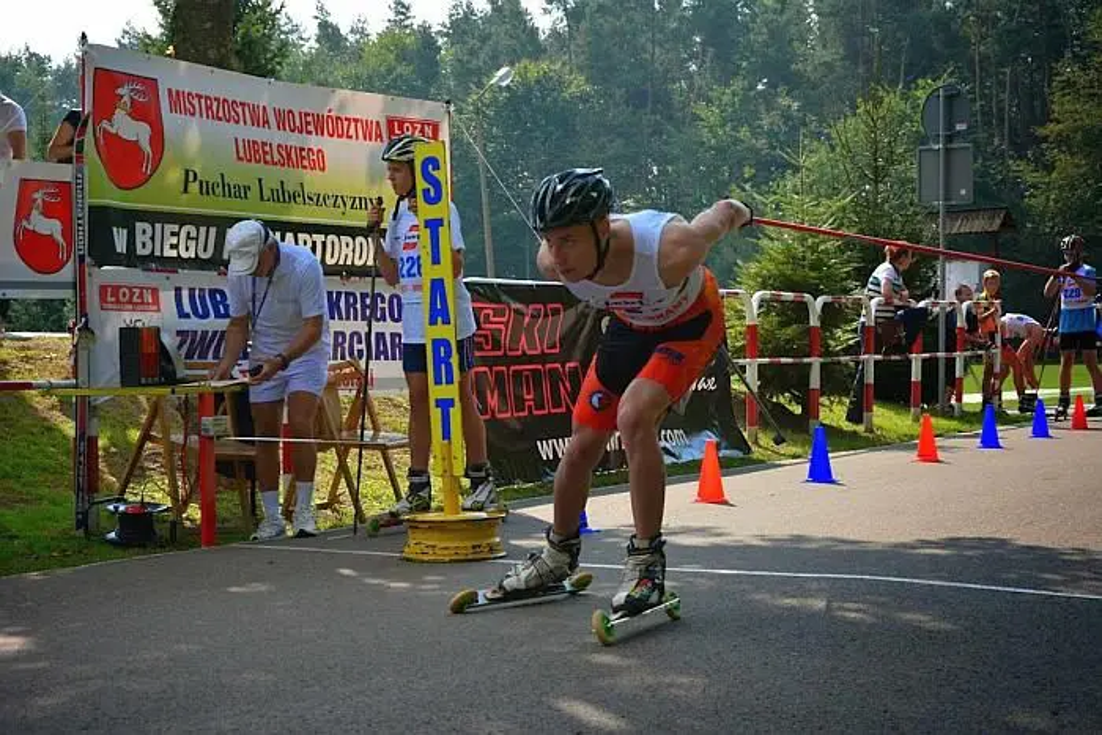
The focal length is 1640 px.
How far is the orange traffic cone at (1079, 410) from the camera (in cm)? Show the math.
Opposite edges: (1079, 394), (1079, 429)
Real size ≈ 39.2 cm
Size in pixels = 429 - 394 = 35 px
Distance from the camera = focal length × real size / size in pixels = 1640 × 39.2 / 35 = 1836.8 cm
